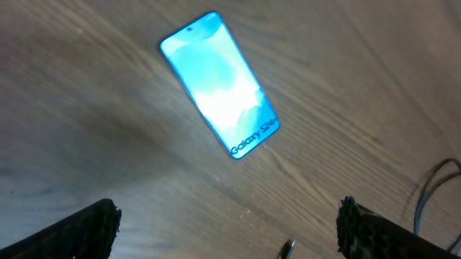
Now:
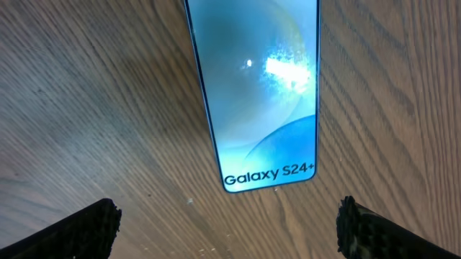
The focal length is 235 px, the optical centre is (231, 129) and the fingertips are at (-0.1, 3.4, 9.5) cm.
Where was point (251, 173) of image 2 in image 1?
[244, 140]
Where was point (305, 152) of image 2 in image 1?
[267, 112]
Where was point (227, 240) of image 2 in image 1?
[254, 200]
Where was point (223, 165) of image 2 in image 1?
[226, 141]
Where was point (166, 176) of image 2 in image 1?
[196, 169]
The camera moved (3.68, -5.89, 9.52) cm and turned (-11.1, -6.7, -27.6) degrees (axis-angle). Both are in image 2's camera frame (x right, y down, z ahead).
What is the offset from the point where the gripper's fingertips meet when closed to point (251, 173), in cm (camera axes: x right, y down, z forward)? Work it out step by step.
In image 1: (244, 140)
Lens distortion: small
Without the rotation = (244, 140) rotated by (11.1, 6.7, 27.6) degrees = (275, 107)
Disparity in y = 107 - 173 = -66 px
Pixels from centre = 107 - 129 = -22 px
Depth = (focal length · move down - pixels from centre · move ahead) / disparity = (235 · (-5.89) - (-22) · 9.52) / (-66) = (-1384.15 - (-209.44)) / (-66) = -1174.71 / (-66) = 17.8 cm
Right of the camera = (x - centre x) · depth / focal length = (251 - 231) · 17.8 / 235 = 1.5 cm
Down from the camera = (y - centre y) · depth / focal length = (173 - 129) · 17.8 / 235 = 3.3 cm
From the fingertips = (right, down, depth) - fingertips = (1.5, 3.3, 17.8) - (-0.1, 3.4, 9.5) = (1.6, -0.1, 8.3) cm
Would closing now pinch that exact spot? no
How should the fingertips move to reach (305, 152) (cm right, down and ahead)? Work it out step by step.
In image 1: (267, 112)
Lens distortion: small
Without the rotation = (267, 112) rotated by (11.1, 6.7, 27.6) degrees = (311, 92)
Disparity in y = 92 - 152 = -60 px
Pixels from centre = 92 - 129 = -37 px
Depth = (focal length · move down - pixels from centre · move ahead) / disparity = (235 · (-5.89) - (-37) · 9.52) / (-60) = (-1384.15 - (-352.24)) / (-60) = -1031.91 / (-60) = 17.2 cm
Right of the camera = (x - centre x) · depth / focal length = (305 - 231) · 17.2 / 235 = 5.4 cm
Down from the camera = (y - centre y) · depth / focal length = (152 - 129) · 17.2 / 235 = 1.7 cm
From the fingertips = (right, down, depth) - fingertips = (5.4, 1.7, 17.2) - (-0.1, 3.4, 9.5) = (5.5, -1.7, 7.7) cm
Would closing now pinch that exact spot? no
